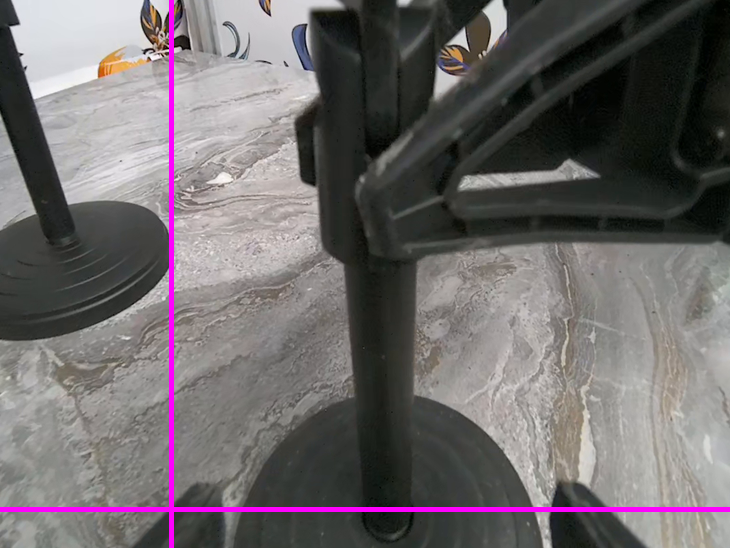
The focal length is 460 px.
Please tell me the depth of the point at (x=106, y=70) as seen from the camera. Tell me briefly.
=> It's roughly 64.3 centimetres from the lens.
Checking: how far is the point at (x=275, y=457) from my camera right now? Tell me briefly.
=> 19.3 centimetres.
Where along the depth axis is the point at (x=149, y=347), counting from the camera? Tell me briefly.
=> 24.9 centimetres.
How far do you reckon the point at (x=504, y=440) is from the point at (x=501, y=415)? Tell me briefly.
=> I'd say 1.3 centimetres.
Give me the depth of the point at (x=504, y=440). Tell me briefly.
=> Looks like 20.6 centimetres.
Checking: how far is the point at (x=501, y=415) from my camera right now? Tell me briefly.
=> Approximately 21.6 centimetres.
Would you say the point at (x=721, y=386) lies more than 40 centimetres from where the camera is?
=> no
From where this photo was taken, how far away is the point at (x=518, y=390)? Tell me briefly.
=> About 22.7 centimetres.
